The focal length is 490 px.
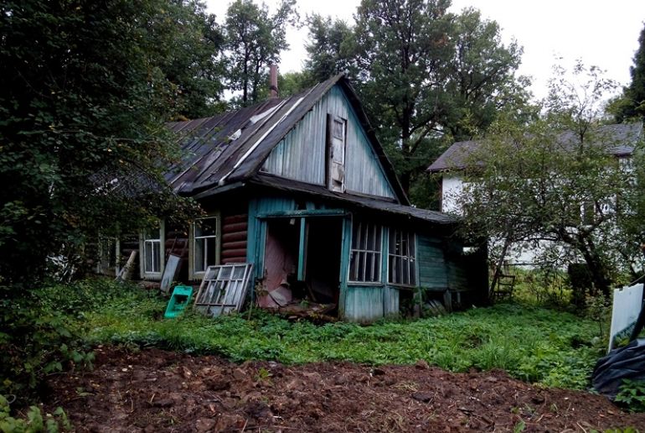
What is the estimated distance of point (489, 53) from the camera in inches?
1097

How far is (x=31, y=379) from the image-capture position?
3.82 meters

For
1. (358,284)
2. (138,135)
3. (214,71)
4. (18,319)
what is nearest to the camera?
(18,319)

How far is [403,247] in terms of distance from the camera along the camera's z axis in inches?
461

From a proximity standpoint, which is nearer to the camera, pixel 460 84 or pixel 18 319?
pixel 18 319

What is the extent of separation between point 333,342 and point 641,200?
311 inches

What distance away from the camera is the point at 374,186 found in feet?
50.1

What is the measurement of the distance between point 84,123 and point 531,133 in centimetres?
1090

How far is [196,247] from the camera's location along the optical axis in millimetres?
12078

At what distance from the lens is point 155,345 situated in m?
5.98

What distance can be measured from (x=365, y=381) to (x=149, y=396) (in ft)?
7.11

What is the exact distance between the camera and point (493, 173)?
12.3 metres

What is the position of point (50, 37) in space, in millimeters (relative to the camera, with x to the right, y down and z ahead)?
(-2438, -1604, 4375)

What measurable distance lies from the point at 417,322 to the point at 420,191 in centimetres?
1966

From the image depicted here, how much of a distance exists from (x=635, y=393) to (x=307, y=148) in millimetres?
9255

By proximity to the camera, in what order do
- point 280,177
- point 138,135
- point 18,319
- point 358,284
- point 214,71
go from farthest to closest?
point 214,71, point 280,177, point 358,284, point 138,135, point 18,319

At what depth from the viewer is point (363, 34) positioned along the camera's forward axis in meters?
28.4

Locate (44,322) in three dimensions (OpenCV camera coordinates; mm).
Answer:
(-2255, 860, 3961)

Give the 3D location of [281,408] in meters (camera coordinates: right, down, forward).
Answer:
(-0.34, 1.57, 3.99)

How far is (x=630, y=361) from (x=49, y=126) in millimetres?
5974

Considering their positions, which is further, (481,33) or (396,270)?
(481,33)

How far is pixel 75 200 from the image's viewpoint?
4539 mm

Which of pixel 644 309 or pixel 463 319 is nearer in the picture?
pixel 644 309
